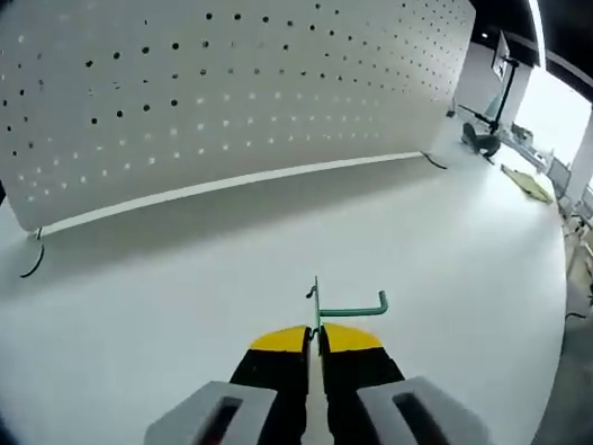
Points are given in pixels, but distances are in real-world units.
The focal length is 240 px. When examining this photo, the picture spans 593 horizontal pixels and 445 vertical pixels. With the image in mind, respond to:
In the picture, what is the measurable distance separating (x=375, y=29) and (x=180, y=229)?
309 millimetres

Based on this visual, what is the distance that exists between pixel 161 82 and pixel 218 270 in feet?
0.541

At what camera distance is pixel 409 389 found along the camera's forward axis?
49 mm

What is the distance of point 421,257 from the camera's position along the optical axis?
0.221m

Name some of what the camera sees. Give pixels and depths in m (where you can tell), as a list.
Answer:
- white table [170,287]: 0.158 m
- white pegboard mounting plate [226,62]: 0.169 m
- green hook assembly [352,311]

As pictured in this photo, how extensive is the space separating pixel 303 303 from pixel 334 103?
0.740 feet

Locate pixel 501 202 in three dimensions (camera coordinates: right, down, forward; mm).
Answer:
(443, -40, 373)

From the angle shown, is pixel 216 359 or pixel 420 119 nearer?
pixel 216 359

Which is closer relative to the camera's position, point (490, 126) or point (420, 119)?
point (420, 119)

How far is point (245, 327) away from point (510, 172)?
91.9cm

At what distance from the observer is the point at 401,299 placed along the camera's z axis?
0.180 meters

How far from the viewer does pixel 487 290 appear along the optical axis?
192 mm

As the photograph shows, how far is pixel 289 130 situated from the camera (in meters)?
0.254

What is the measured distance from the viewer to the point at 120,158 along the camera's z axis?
6.74 inches

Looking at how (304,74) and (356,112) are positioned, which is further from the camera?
(356,112)

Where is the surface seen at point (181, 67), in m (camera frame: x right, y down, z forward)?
(-0.099, -0.128, 0.151)

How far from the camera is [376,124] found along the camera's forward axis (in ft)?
1.045

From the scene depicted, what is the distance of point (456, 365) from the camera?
13.2 cm
